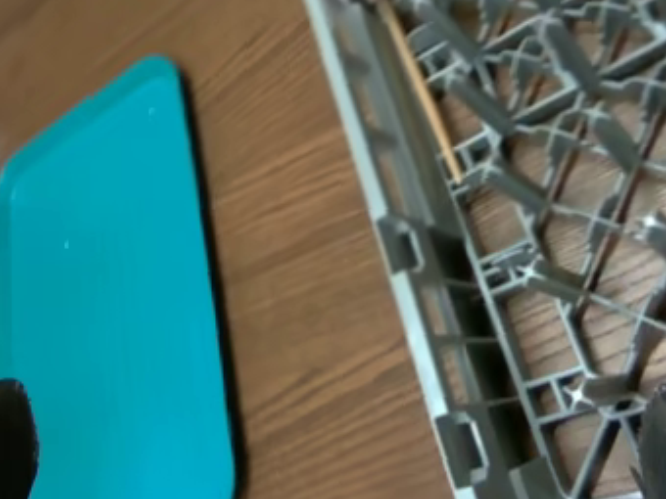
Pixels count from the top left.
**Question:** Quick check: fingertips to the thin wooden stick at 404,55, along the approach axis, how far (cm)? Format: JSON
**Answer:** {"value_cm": 34.7}

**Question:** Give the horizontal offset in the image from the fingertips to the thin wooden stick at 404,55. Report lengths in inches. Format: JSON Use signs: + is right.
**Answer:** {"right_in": 1.7}

